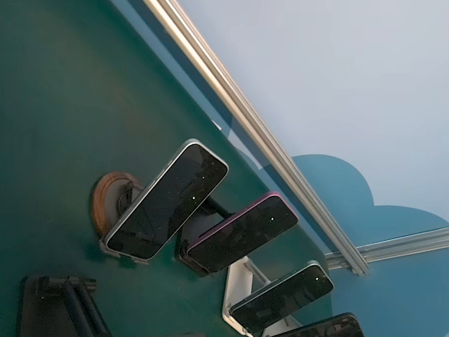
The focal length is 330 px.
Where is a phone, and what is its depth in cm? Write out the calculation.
Position in the image: (195, 170)
Edge pixels: (122, 255), (211, 151)
Apparent size = √((211 - 122)² + (255 - 151)²) = 137 px
Real size ≈ 14.4 cm
Depth = focal length · real size / apparent size = 330 · 14.4 / 137 = 34.7 cm
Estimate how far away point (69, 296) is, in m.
0.271
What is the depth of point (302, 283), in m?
0.444
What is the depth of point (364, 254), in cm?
88.0
